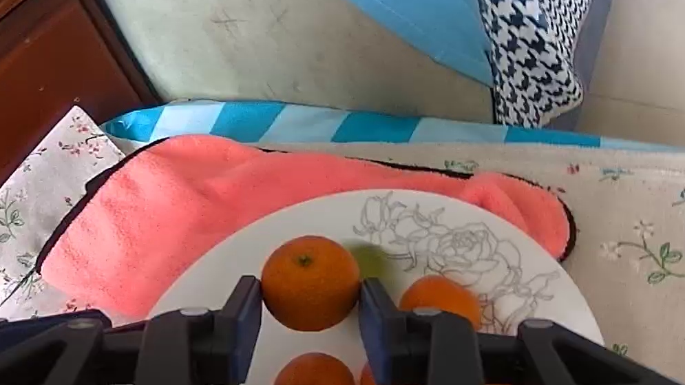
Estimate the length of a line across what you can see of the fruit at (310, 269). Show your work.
True size: about 2.7 cm
Opposite edges: (310, 235), (310, 330)
Apparent size = 330 - 235 = 95 px
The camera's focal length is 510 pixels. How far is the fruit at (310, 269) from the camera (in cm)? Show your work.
Distance from the camera = focal length * true size / apparent size = 510 * 2.7 / 95 = 14.5 cm
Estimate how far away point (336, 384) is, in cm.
17.1
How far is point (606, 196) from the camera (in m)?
0.219
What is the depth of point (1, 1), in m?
0.330
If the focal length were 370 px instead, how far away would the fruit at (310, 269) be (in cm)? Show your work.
Distance from the camera = focal length * true size / apparent size = 370 * 2.7 / 95 = 10.5 cm
